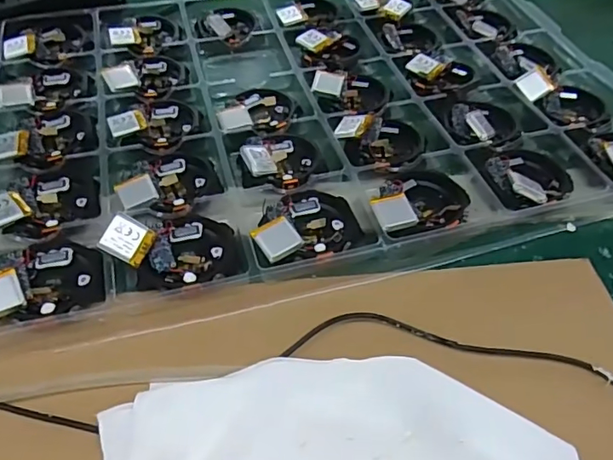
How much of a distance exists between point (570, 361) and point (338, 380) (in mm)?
113

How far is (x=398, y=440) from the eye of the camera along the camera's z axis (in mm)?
219

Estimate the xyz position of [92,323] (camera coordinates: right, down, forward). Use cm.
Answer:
(-10.7, 4.6, 25.8)

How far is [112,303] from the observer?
250mm

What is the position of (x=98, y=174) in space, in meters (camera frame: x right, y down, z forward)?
(-0.126, -0.034, 0.313)

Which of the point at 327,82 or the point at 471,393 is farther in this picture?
the point at 327,82

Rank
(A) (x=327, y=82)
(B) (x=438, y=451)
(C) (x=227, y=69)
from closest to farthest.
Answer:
(B) (x=438, y=451) → (A) (x=327, y=82) → (C) (x=227, y=69)

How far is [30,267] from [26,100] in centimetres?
15.0

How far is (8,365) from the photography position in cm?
24.8

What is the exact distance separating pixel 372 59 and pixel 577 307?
23.5cm

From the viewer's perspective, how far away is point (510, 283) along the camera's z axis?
0.284 meters

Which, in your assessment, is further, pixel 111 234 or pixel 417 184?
pixel 417 184

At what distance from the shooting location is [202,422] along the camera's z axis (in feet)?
0.716

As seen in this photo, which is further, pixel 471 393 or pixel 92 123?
pixel 92 123

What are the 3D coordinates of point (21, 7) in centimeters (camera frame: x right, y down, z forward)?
(-23.6, -18.4, 42.8)

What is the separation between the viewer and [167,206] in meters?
0.302

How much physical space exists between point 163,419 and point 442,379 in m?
0.123

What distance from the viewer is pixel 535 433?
219 mm

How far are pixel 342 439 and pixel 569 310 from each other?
0.463ft

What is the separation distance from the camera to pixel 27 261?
0.271m

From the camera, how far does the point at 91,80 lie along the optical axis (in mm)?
383

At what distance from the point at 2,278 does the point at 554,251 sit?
0.967ft

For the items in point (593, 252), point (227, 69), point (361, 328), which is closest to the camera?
point (361, 328)
